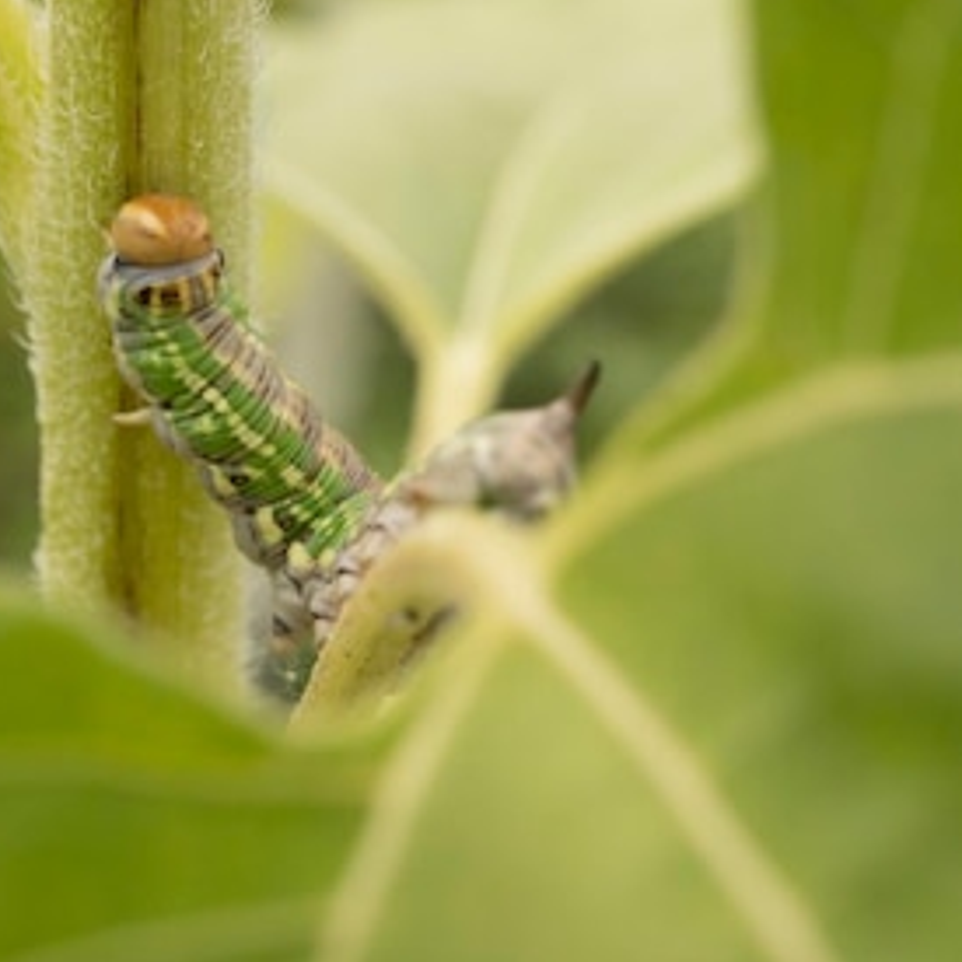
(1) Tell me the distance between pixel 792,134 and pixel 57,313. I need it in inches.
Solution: 2.6 in
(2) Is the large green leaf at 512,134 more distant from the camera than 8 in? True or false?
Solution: true
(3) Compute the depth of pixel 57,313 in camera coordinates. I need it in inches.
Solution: 11.2 in
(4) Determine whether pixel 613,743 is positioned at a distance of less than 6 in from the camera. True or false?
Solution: false
